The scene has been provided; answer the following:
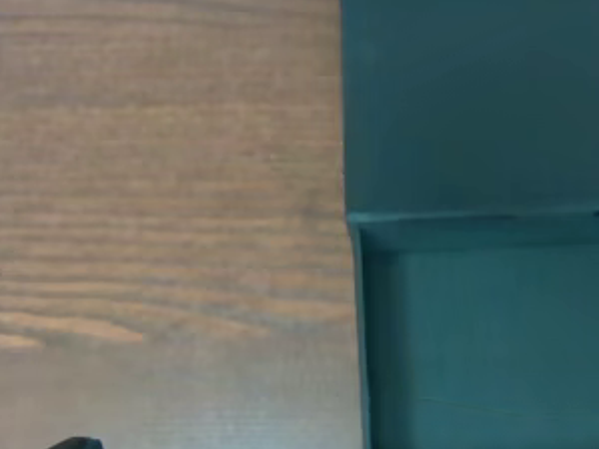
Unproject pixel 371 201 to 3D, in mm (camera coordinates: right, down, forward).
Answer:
(35, -11, 308)

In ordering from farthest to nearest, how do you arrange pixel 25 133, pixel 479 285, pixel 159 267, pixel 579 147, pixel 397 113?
pixel 25 133 → pixel 159 267 → pixel 479 285 → pixel 397 113 → pixel 579 147

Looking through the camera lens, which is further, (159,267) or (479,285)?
(159,267)

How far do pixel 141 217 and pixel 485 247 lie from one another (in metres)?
0.205

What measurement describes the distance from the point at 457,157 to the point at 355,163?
5.1cm

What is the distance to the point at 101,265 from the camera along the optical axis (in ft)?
1.319

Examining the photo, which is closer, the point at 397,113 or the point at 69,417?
the point at 397,113

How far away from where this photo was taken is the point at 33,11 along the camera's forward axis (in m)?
0.440

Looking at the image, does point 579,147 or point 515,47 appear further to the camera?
point 515,47

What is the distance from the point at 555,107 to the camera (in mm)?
332

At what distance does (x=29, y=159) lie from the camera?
16.55 inches

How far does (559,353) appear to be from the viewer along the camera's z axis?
358 millimetres

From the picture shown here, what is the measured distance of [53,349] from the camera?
0.396m

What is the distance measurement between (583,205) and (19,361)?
0.322 metres

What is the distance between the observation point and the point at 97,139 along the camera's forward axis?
41.8cm

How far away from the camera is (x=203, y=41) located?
0.422 meters

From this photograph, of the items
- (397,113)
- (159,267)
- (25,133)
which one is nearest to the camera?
(397,113)

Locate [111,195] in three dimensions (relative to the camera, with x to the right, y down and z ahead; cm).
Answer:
(-10.9, -1.7, 41.0)

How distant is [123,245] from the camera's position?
403 mm

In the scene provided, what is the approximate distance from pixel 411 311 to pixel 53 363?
0.207 metres

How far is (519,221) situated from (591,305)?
0.098 m

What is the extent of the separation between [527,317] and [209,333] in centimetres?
18.5

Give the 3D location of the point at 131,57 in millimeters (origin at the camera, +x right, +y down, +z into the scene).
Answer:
(-101, -103, 426)
